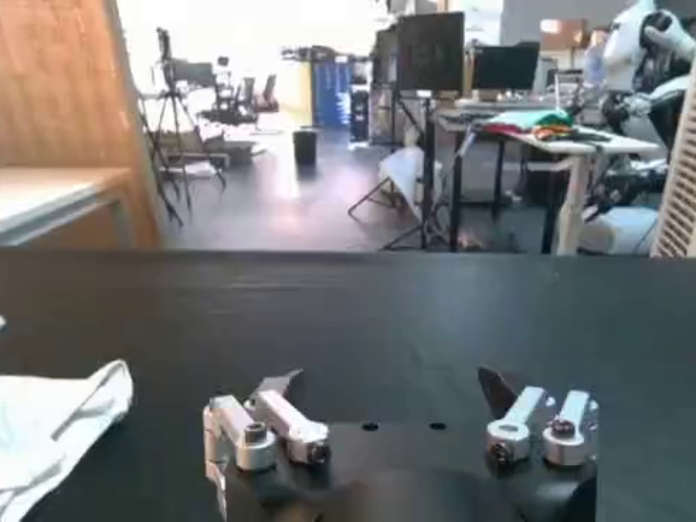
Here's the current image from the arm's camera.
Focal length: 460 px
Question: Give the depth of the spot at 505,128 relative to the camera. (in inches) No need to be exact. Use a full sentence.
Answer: In camera coordinates, the spot at 505,128 has a depth of 72 in.

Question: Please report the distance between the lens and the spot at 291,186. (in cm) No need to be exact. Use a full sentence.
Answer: Measured from the camera, the spot at 291,186 is 442 cm away.

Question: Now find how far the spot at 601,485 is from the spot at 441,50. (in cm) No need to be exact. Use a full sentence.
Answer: The straight-line distance between the spot at 441,50 and the spot at 601,485 is 214 cm.

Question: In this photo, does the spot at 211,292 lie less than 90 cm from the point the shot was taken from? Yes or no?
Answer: Yes

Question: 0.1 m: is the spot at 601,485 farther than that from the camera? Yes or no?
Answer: Yes

